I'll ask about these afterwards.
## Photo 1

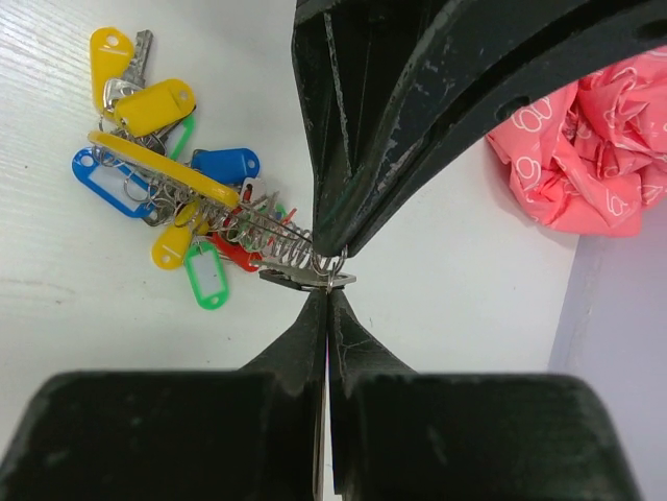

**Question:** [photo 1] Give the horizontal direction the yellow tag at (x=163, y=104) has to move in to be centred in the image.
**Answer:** Right

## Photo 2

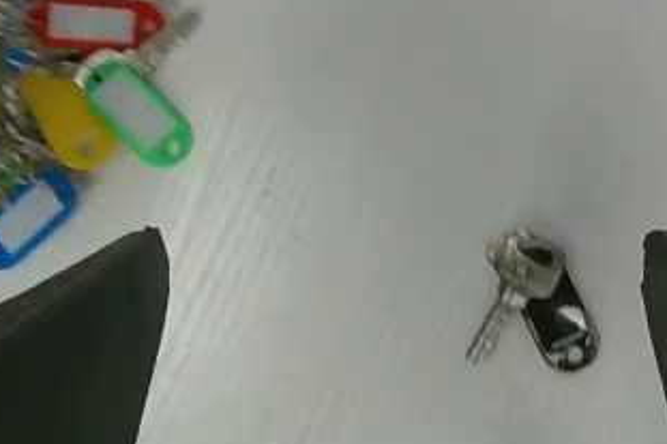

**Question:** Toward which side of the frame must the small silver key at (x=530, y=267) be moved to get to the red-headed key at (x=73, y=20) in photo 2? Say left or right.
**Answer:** Left

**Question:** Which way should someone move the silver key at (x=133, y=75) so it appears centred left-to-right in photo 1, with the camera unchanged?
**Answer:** Right

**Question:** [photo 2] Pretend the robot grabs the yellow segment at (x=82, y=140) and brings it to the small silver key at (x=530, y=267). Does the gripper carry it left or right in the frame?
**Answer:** Right

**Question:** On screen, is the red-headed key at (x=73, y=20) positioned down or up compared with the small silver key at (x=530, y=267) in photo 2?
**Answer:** Up

